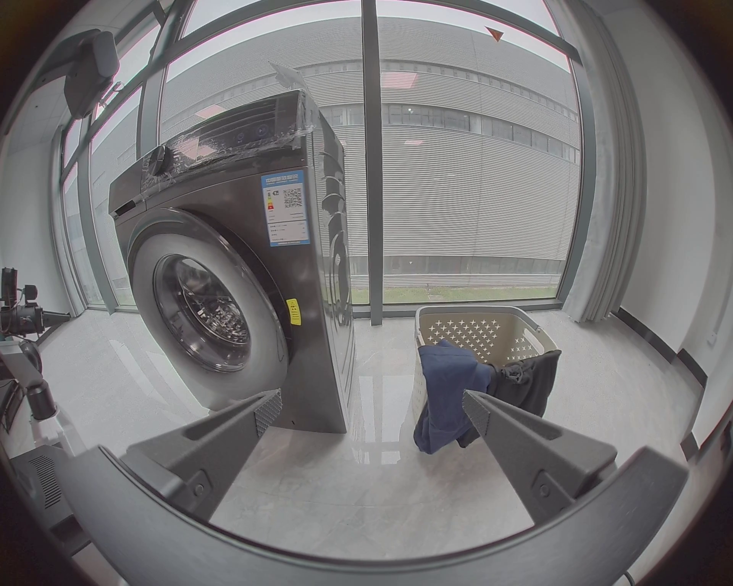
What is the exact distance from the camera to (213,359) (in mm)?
434

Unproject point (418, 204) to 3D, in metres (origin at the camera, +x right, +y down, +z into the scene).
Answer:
(0.274, -0.472, 0.986)

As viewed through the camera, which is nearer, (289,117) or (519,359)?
(289,117)

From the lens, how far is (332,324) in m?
0.401

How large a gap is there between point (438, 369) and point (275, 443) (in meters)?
0.578

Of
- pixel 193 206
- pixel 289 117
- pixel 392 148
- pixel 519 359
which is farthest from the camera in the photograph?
pixel 392 148

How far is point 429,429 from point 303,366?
32.7cm

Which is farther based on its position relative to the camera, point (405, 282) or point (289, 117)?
point (405, 282)

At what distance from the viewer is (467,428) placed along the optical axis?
1.267 feet

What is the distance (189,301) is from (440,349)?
2.172 feet

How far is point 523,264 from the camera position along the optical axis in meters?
1.123

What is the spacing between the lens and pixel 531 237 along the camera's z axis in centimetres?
104.3

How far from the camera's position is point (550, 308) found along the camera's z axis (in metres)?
1.172

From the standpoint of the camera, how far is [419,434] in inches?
17.98

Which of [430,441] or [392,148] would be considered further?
[392,148]

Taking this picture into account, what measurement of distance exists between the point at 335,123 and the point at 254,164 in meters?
0.838

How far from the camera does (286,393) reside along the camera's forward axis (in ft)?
1.502

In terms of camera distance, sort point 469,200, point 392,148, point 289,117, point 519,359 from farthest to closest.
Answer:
point 469,200 > point 392,148 > point 519,359 > point 289,117

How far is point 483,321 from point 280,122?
72.6 centimetres

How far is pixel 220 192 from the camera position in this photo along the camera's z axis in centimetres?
25.1

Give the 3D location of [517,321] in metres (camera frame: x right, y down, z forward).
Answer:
(0.498, 0.095, 0.556)

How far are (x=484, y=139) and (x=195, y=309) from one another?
147.7 centimetres

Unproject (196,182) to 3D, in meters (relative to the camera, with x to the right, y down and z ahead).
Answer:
(-0.284, -0.183, 0.239)
